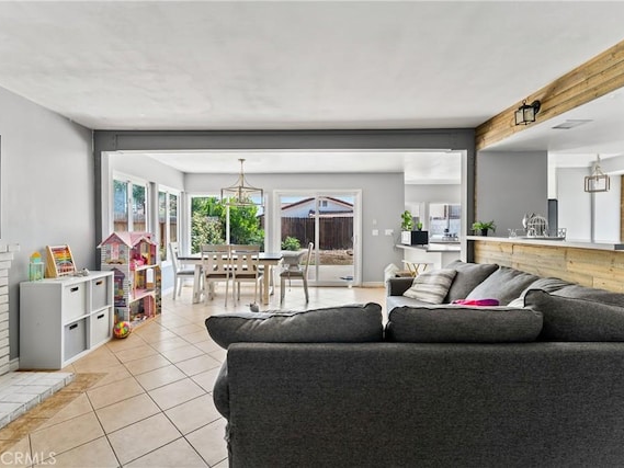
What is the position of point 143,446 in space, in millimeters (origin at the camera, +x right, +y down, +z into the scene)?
(-909, 1143, 2009)

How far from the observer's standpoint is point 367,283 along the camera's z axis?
7542 mm

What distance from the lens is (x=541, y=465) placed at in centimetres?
150

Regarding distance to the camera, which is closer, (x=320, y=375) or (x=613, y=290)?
(x=320, y=375)

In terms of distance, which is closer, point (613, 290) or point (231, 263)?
point (613, 290)

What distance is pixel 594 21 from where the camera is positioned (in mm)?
2108

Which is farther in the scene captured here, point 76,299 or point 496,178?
point 496,178

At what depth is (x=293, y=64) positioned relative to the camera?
8.49 ft

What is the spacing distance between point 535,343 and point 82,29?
8.99 ft

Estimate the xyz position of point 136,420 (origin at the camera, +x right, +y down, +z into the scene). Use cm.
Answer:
(-108, 114, 229)

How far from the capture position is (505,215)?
438cm

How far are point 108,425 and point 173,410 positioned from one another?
1.24 feet

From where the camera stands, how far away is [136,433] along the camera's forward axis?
214 cm

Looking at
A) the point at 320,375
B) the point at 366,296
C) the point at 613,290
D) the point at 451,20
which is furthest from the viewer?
the point at 366,296

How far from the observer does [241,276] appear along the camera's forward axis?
5.52m

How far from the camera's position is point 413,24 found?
82.8 inches

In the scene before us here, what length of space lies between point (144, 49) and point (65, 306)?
2.21m

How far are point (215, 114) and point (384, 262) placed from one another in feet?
15.8

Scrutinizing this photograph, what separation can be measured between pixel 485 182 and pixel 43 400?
4584 mm

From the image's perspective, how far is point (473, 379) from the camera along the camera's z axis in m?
1.48

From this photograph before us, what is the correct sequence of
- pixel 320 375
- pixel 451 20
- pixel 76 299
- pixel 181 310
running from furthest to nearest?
pixel 181 310 → pixel 76 299 → pixel 451 20 → pixel 320 375

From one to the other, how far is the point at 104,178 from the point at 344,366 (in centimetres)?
405

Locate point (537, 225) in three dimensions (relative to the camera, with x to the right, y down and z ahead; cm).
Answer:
(214, -8, 367)
